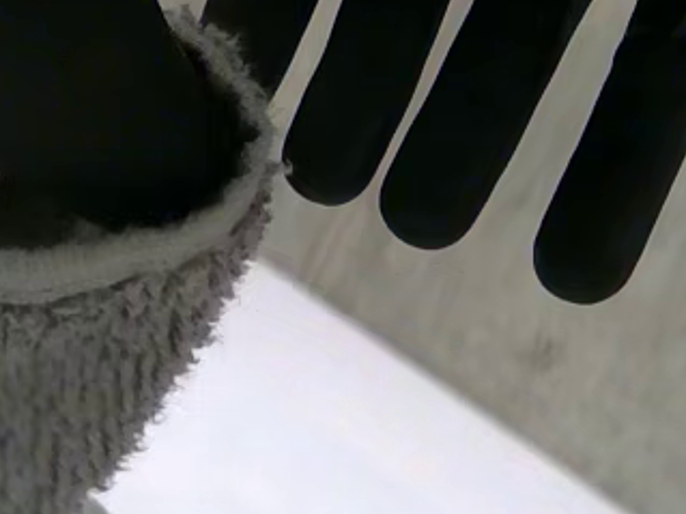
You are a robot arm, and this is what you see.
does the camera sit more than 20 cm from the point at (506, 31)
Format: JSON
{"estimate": false}
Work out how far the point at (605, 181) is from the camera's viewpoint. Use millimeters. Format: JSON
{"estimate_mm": 122}
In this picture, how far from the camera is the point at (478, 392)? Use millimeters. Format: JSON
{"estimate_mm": 703}
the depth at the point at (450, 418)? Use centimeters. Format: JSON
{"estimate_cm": 66.0}
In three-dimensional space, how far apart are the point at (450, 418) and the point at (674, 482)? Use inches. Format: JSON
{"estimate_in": 6.8}
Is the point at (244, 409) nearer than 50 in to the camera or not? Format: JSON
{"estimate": true}
